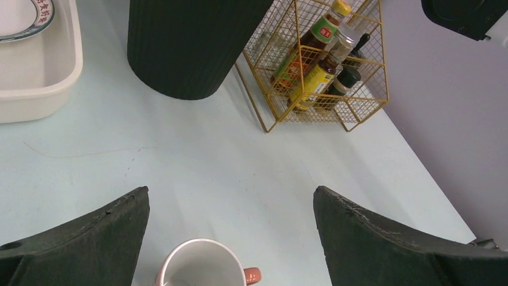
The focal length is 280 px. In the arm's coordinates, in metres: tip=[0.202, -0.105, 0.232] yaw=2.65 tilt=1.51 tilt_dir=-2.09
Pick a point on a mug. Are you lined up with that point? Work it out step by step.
Mug: pixel (203, 280)
Going straight down, the gripper lands at: (171, 259)
Offset right in the picture ≈ 0.050 m
Offset up in the picture ≈ -0.002 m
Picture right, in the arm's axes = (cos(yaw), sin(yaw)) = (cos(2.65), sin(2.65)) = (-0.882, 0.472)
Picture up, in the arm's axes = (-sin(yaw), cos(yaw)) = (-0.472, -0.882)
Move = offset right × picture right + offset up × picture up = 0.050 × (-0.882, 0.472) + (-0.002) × (-0.472, -0.882) = (-0.043, 0.025) m
New position = tip + move = (0.202, -0.105) + (-0.043, 0.025) = (0.159, -0.080) m
Length of the move = √((-0.043)² + 0.025²) = 0.050 m
Lined up (within 0.02 m)? 0.050 ≥ 0.02, so no
